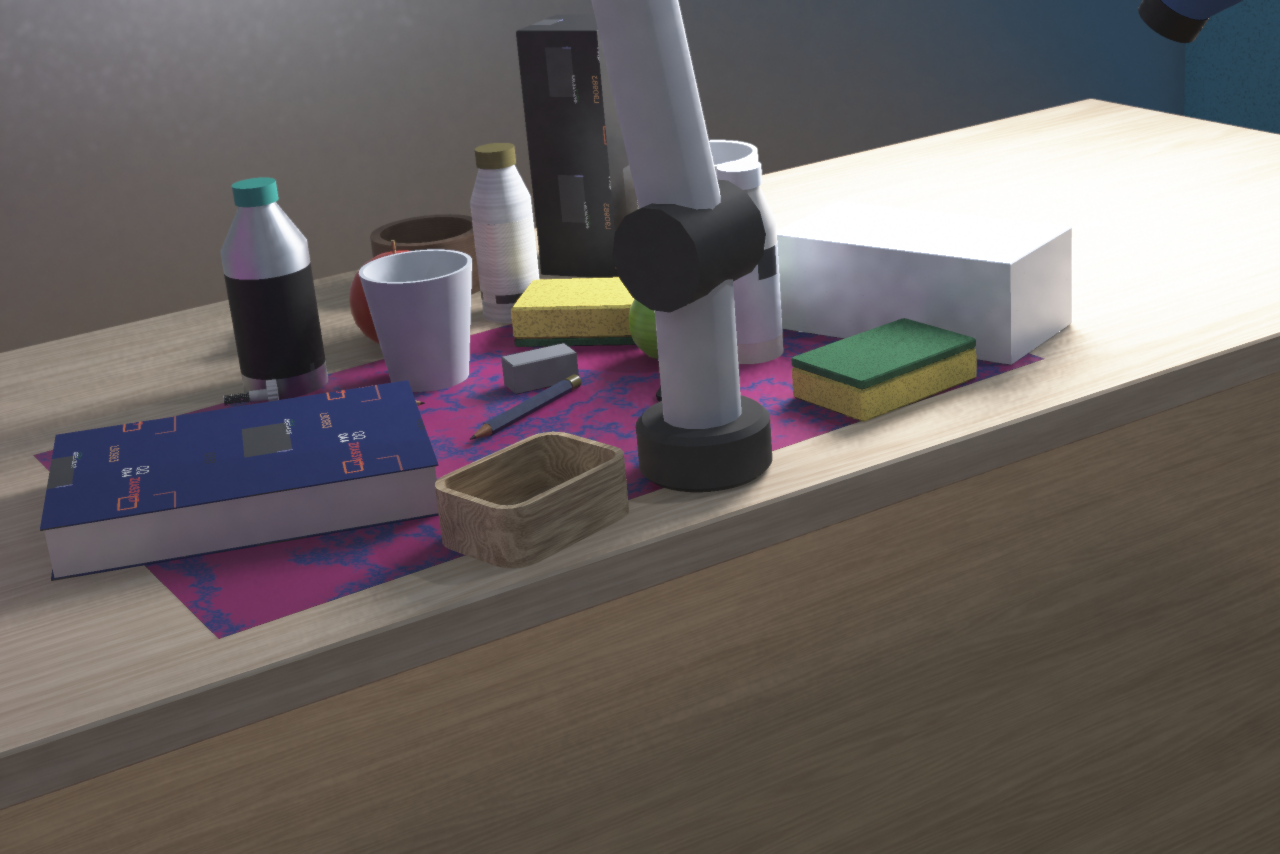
From where this photo was taken, how far away is the tray near <540, 515>?

39.9 inches

What is the distance between the book near <237, 479> and the tray near <540, 515>, measured point to point?

7.6 inches

depth from camera for the sponge near <573, 313>

52.9 inches

Is the box near <573, 146> nearer to the camera than the book near <237, 479>, or the other way round?

The book

Find the distance between point <578, 763> and the camera.

95.6 inches

How far away from the viewer does point <446, 454> sit?

46.4 inches

